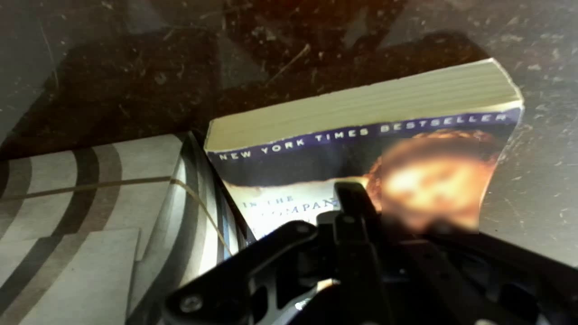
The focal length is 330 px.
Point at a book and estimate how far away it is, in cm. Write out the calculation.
Position in the image: (406, 136)
Opposite edges: (232, 197), (508, 138)
Span in pixels = √((508 − 232)² + (197 − 138)²) = 282 px
Real span ≈ 12.9 cm
Depth = focal length × real span ÷ span in pixels = 330 × 12.9 ÷ 282 = 15.1 cm
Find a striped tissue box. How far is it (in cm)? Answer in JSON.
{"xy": [119, 227], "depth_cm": 13.2}
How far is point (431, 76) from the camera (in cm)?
14.7
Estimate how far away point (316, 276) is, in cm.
12.4
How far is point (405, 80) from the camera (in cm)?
14.9
